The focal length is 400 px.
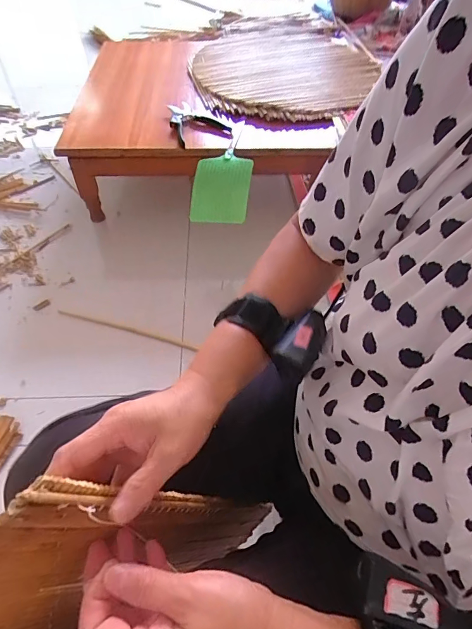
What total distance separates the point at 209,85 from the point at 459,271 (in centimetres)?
108.1

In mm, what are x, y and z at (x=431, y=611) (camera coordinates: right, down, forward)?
(126, 191, 258)

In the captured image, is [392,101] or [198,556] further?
[198,556]

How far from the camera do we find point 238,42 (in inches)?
46.92

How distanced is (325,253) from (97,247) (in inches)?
36.61

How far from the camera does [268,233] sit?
4.188 ft

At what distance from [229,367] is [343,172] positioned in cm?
19.1

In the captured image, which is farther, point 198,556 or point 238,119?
point 238,119

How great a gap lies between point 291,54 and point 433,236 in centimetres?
115.2

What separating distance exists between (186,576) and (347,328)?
205mm

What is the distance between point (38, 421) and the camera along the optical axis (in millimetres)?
789

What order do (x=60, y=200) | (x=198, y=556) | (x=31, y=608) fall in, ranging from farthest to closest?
(x=60, y=200) → (x=198, y=556) → (x=31, y=608)

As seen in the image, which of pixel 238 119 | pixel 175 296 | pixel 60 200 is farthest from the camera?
pixel 175 296

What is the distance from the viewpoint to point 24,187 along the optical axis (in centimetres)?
121.5

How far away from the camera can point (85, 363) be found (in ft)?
2.846

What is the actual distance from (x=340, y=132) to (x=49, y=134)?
3.200ft

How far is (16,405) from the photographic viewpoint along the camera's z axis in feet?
2.657

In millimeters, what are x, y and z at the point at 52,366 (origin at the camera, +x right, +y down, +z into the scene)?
(-397, 113, 870)

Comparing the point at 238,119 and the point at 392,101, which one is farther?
the point at 238,119

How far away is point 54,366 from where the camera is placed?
0.870 meters

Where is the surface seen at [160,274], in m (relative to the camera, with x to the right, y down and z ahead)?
(-0.244, -0.128, 1.296)

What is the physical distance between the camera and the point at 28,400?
2.705 ft

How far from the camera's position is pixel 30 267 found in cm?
103.3
